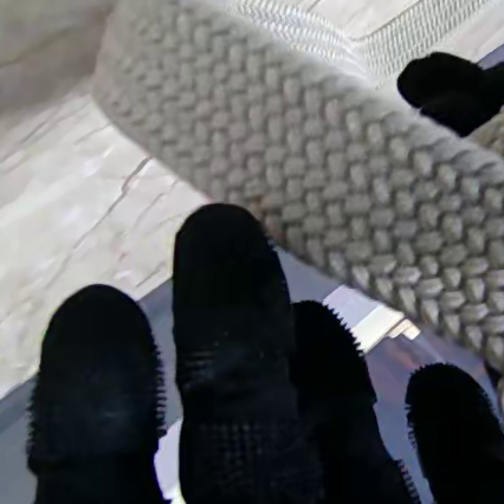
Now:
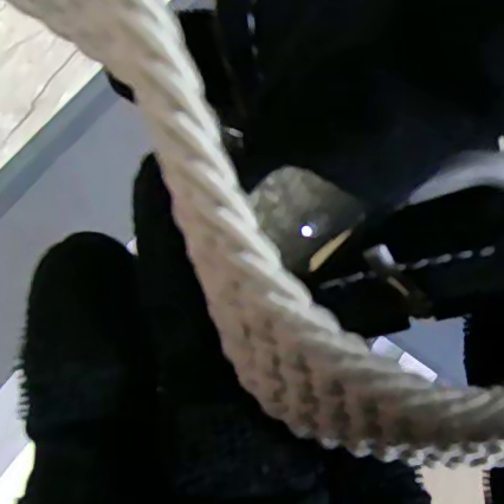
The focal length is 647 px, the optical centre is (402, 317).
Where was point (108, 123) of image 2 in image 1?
hidden
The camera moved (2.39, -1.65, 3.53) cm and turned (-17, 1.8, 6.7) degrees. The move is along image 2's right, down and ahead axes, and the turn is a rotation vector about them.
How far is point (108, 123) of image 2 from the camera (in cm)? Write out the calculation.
Same point in image 1: hidden, so can't triangulate
Estimated depth ≈ 40.5 cm
